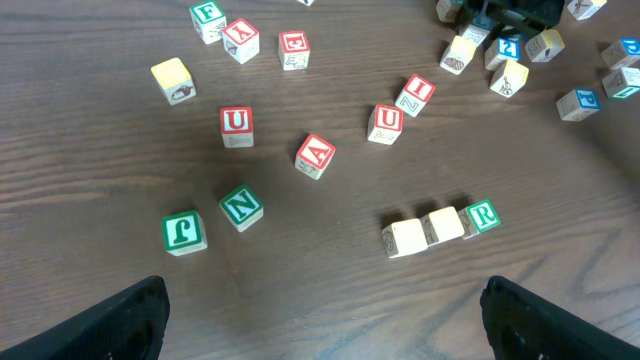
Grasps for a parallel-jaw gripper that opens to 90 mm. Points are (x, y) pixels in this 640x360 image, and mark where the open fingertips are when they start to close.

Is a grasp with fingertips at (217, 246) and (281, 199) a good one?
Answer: Yes

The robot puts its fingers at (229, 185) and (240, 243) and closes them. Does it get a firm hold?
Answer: Yes

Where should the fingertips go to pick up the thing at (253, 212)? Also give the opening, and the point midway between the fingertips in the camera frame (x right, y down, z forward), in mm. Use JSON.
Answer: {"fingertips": [[219, 229], [264, 195]], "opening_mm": 52, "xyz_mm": [-75, 30, 309]}

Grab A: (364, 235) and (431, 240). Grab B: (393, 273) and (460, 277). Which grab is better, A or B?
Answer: A

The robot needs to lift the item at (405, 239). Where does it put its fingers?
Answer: [[385, 207], [414, 276]]

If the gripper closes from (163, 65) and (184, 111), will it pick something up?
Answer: Yes

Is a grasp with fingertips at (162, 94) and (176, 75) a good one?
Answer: No

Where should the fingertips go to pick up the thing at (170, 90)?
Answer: [[152, 97], [199, 77]]

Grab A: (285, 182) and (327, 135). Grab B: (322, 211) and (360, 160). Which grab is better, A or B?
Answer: A

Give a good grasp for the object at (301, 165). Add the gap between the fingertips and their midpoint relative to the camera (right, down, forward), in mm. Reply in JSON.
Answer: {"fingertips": [[292, 148], [334, 175]], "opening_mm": 52, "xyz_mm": [-9, -19, 338]}

